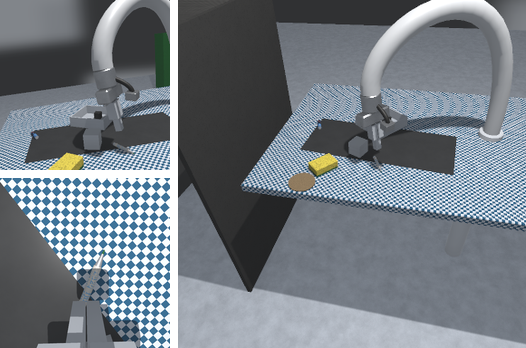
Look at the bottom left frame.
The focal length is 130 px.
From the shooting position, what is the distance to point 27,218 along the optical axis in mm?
162

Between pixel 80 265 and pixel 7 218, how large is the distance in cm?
10.8

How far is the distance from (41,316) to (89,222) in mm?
136

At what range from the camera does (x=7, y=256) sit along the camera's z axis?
0.545ft

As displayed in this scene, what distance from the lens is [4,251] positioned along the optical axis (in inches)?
6.53

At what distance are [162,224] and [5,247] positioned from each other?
200mm

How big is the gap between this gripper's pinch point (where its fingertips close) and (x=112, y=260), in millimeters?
81

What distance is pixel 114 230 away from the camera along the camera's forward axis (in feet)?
0.53

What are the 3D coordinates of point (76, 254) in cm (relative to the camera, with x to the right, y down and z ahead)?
(-1.0, -1.0, 16.4)

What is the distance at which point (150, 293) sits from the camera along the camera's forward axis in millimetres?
164

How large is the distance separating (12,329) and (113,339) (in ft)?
0.44

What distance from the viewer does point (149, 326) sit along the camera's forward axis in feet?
0.55

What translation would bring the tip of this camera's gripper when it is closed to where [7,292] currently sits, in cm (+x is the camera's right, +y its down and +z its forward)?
(-10.2, 0.0, 6.7)

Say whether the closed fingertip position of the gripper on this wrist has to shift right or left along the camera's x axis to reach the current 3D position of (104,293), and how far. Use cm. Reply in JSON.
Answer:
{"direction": "right", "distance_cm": 2.5}

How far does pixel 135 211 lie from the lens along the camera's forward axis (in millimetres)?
158

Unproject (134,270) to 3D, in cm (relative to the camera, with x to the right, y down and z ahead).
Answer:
(6.4, 0.9, 16.3)

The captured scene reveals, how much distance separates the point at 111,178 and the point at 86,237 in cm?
7.8

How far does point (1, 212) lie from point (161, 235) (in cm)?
20.3

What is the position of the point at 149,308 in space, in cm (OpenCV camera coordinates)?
(8.5, 6.0, 16.5)

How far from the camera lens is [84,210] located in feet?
0.52

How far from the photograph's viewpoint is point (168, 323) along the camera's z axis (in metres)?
0.17
